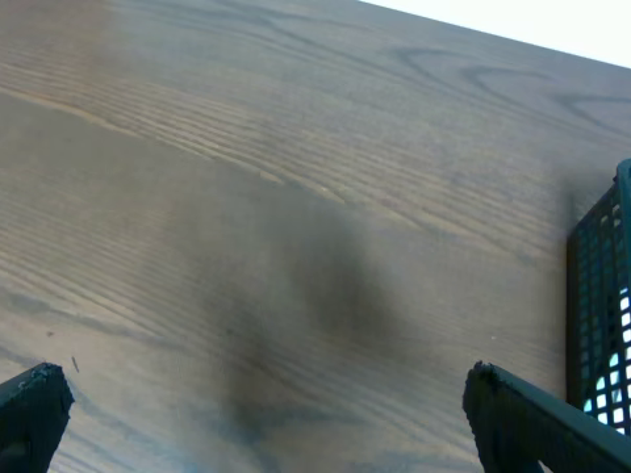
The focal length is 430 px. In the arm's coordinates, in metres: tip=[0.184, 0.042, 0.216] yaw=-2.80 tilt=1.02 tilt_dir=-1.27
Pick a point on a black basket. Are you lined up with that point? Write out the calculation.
Black basket: at (623, 242)
Where the gripper would land if lowered vertically: (242, 465)
Offset right in the picture ≈ 0.273 m
Offset up in the picture ≈ 0.141 m
Picture right, in the arm's axes = (cos(yaw), sin(yaw)) = (cos(-2.80), sin(-2.80)) = (-0.942, -0.335)
Picture up, in the arm's axes = (-sin(yaw), cos(yaw)) = (0.335, -0.942)
Move = offset right × picture right + offset up × picture up = 0.273 × (-0.942, -0.335) + 0.141 × (0.335, -0.942) = (-0.210, -0.224) m
Goal = tip + move = (0.184, 0.042) + (-0.210, -0.224) = (-0.026, -0.182) m
Length of the move = √((-0.210)² + (-0.224)²) = 0.307 m
Lined up (within 0.02 m)? 0.307 ≥ 0.02, so no
